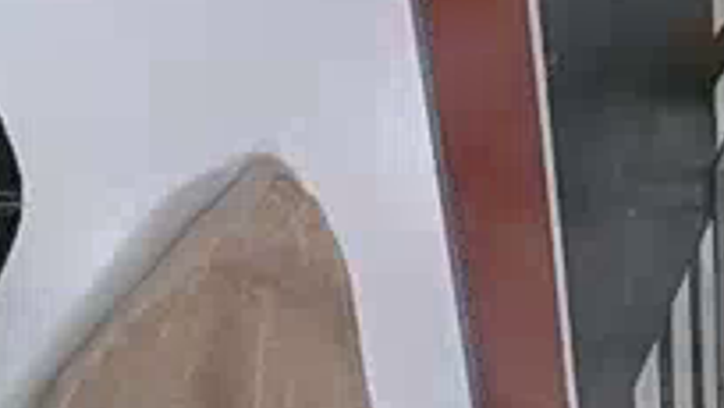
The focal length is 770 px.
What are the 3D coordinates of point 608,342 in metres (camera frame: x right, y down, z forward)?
(1.264, 0.718, 4.150)

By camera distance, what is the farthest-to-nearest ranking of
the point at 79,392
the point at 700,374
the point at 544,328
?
the point at 700,374
the point at 544,328
the point at 79,392

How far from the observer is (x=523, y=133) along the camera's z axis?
3045mm

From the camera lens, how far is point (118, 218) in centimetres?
36.0

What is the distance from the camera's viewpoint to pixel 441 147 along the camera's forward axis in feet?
8.002

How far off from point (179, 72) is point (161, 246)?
3.54 inches

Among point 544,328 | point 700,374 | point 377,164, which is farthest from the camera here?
point 700,374

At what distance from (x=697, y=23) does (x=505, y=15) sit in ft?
11.564

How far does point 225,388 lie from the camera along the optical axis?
0.413 meters

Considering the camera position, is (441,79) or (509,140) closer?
(441,79)

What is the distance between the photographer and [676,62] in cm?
524.5

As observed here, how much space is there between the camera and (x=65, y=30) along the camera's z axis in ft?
1.079

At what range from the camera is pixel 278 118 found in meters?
0.459

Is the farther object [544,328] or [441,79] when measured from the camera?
[544,328]

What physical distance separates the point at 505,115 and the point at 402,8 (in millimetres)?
2359

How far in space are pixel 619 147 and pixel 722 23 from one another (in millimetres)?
3083

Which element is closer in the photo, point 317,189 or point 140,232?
point 140,232

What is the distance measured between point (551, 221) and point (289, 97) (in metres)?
3.006

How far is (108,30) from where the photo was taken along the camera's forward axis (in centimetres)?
34.9

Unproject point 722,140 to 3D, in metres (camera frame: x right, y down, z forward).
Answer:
(2.986, -0.537, 6.771)

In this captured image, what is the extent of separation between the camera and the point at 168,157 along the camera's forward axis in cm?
38.5

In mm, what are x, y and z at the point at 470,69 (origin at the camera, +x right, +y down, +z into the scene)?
(351, -449, 2604)

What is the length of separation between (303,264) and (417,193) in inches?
6.41
